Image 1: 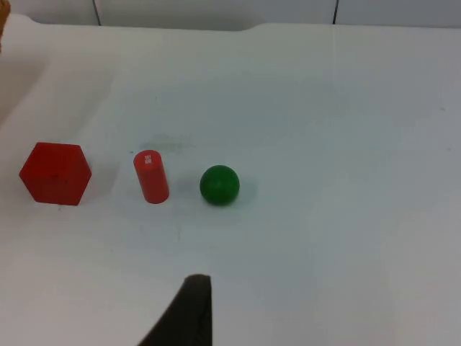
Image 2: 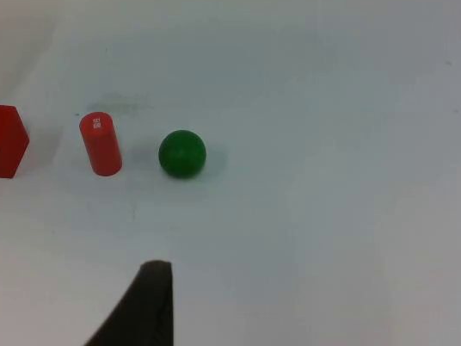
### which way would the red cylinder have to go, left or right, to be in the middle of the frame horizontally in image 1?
right

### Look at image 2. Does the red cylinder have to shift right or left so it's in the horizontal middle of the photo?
right

